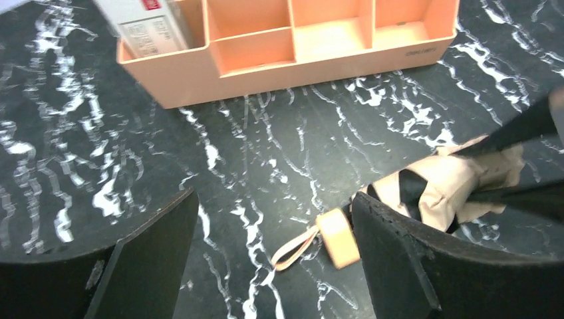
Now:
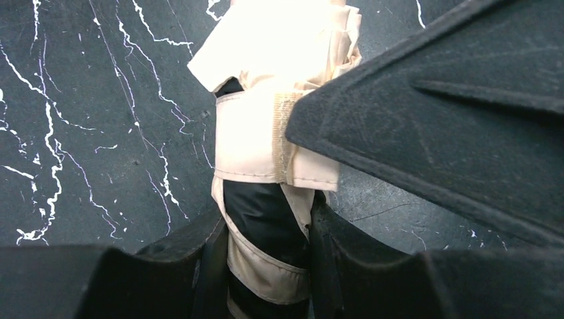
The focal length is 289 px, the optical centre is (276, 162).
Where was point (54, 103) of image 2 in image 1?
[315, 180]
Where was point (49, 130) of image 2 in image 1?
[313, 195]
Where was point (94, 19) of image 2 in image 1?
[331, 137]
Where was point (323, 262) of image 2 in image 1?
on the gripper
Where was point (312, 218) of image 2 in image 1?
on the gripper
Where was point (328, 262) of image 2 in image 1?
on the gripper
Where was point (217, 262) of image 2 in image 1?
on the gripper
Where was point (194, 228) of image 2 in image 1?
on the gripper
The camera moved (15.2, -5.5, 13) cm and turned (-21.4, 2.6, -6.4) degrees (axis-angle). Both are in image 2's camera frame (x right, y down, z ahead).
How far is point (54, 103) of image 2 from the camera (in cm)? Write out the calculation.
Match in image 1: (315, 180)
Lens distortion: small
With the camera's turn undone = (315, 180) rotated by (21.4, -2.6, 6.4) degrees = (307, 73)
Disparity in x = 307 - 54 = 253 px
Pixels from centre = 307 - 276 = 31 px
Depth = (focal length * move right - pixels from centre * move ahead) / disparity = (289 * 15.2 - 31 * 13) / 253 = (4392.8 - 403) / 253 = 3989.8 / 253 = 15.8 cm
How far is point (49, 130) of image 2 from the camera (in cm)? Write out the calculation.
Match in image 1: (313, 195)
Lens distortion: small
With the camera's turn undone = (313, 195) rotated by (21.4, -2.6, 6.4) degrees = (303, 89)
Disparity in x = 303 - 49 = 254 px
Pixels from centre = 303 - 276 = 27 px
Depth = (focal length * move right - pixels from centre * move ahead) / disparity = (289 * 15.2 - 27 * 13) / 254 = (4392.8 - 351) / 254 = 4041.8 / 254 = 15.9 cm
